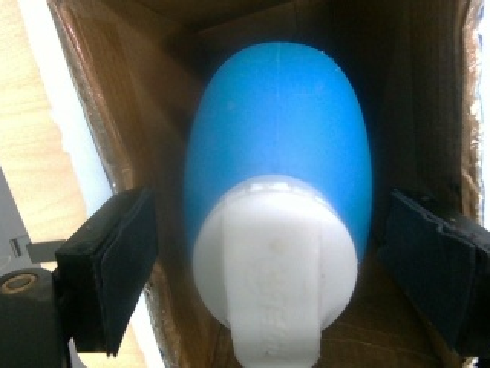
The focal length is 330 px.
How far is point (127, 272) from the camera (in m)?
0.07
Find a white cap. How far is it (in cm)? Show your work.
Pixel: (274, 259)
Edges: (230, 190), (319, 339)
Apparent size = sqrt((319 - 230)**2 + (339 - 190)**2) = 174 px
True size ~ 3.2 cm
Distance from the camera = focal length * true size / apparent size = 330 * 3.2 / 174 = 6.1 cm
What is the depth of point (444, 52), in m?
0.08
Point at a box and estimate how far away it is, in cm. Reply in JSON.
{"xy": [149, 48], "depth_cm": 13.2}
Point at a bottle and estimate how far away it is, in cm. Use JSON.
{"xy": [254, 221], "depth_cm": 6.1}
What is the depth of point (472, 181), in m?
0.08
